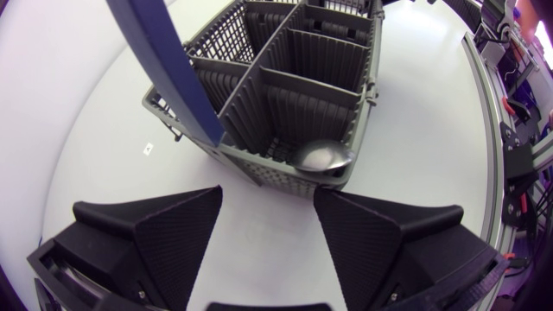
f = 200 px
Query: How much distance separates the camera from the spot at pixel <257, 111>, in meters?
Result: It's about 0.167 m away.
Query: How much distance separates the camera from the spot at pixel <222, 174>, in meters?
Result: It's about 0.218 m away.
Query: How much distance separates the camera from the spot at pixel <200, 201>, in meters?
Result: It's about 0.085 m away.
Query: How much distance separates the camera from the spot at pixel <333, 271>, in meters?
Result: It's about 0.157 m away.
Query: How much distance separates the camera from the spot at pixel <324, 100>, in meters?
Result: It's about 0.147 m away.
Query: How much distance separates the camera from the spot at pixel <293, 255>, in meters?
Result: It's about 0.171 m away.
